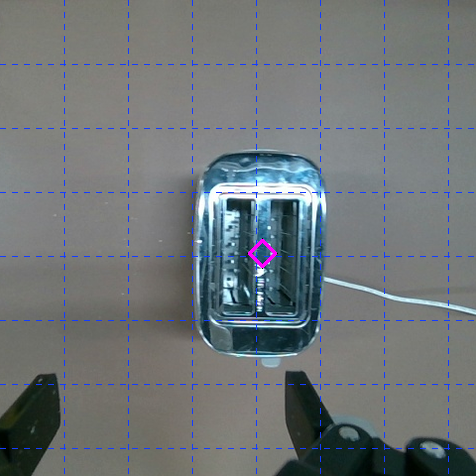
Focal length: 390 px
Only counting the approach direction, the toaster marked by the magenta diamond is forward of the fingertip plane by 29.4 cm.
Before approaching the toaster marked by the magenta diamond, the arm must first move 9.0 cm right and 0.9 cm up.
